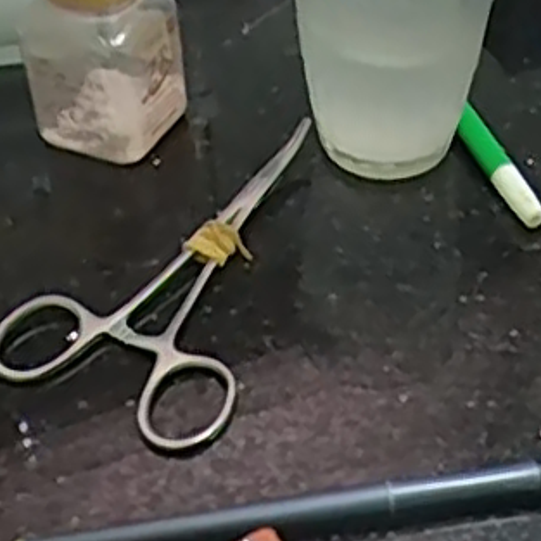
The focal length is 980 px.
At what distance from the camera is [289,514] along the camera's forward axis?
0.230 meters

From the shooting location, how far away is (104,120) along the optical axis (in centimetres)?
34.5

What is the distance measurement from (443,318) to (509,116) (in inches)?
4.02

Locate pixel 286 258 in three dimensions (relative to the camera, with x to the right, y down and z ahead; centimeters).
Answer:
(0.5, -0.4, 29.8)

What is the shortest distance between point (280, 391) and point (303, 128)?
9.9cm

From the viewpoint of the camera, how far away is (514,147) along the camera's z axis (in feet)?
1.085

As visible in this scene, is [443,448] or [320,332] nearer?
[443,448]

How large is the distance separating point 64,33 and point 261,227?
0.277 ft

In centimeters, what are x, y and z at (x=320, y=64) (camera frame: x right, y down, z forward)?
(1.5, -6.3, 29.9)

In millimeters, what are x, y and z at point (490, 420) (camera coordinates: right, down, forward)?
(56, 39, 252)

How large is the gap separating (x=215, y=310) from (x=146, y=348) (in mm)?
24

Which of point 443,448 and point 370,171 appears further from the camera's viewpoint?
point 370,171

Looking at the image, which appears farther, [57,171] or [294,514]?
[57,171]

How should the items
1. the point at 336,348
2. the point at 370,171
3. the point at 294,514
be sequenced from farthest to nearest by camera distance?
1. the point at 370,171
2. the point at 336,348
3. the point at 294,514

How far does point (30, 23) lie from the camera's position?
0.308 metres

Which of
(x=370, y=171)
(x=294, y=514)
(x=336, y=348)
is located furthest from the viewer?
(x=370, y=171)

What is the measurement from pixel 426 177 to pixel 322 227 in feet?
0.139

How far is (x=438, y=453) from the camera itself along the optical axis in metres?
0.247

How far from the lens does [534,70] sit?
0.364m

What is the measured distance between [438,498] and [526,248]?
9.9 centimetres

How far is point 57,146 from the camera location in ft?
1.108

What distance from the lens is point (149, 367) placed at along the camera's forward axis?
26.8 centimetres

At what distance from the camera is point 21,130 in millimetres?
348
